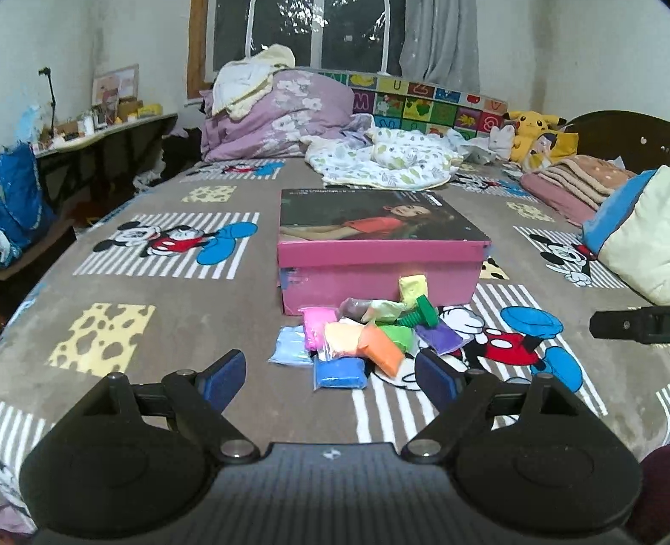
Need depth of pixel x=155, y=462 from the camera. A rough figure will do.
2 in
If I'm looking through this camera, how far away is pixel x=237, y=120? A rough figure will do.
47 in
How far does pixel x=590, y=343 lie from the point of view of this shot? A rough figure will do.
15 in
